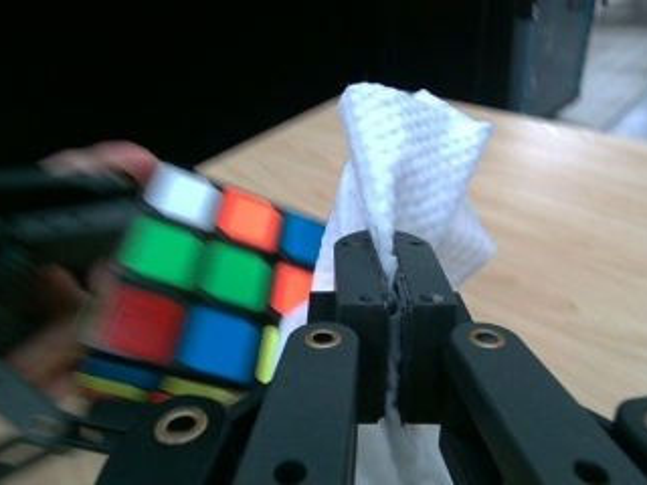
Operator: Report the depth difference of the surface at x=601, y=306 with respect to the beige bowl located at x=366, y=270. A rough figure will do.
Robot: not in this picture
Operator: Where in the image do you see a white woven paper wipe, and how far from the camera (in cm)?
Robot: x=411, y=152, 12cm
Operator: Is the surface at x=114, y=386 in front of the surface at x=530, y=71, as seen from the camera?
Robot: yes
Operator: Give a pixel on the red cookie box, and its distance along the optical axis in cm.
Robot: red cookie box not found
